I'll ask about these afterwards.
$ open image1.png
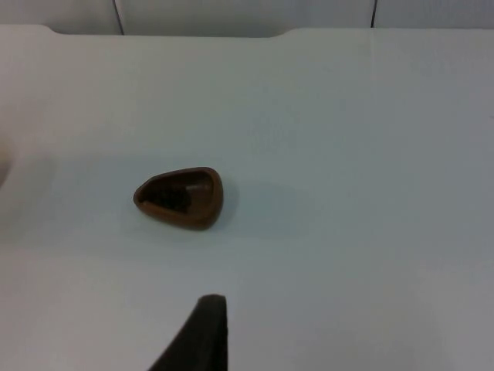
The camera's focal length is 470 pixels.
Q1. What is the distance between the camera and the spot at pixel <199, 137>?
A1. 57.6 cm

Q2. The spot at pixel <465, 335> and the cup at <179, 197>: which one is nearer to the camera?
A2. The spot at pixel <465, 335>

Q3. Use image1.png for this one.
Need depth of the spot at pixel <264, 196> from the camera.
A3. 50.8 cm

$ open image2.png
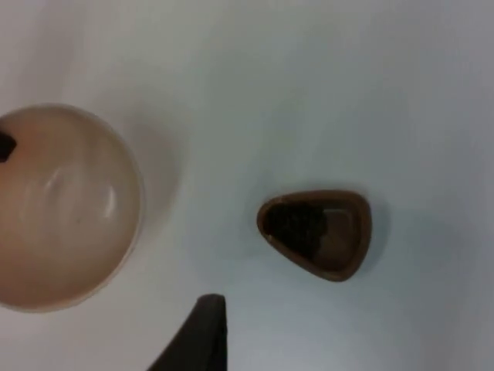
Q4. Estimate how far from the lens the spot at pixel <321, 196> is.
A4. 39.8 cm

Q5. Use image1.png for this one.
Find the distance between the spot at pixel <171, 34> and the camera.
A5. 75.7 cm

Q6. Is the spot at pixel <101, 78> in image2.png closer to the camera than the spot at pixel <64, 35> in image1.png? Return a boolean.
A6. True

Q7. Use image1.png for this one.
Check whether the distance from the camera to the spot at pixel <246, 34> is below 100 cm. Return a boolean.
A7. True

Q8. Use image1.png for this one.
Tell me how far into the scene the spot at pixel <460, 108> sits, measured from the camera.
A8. 58.3 cm

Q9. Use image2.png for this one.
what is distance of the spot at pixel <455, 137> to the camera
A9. 40.5 cm

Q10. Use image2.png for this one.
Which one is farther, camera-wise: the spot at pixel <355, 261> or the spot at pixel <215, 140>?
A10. The spot at pixel <215, 140>

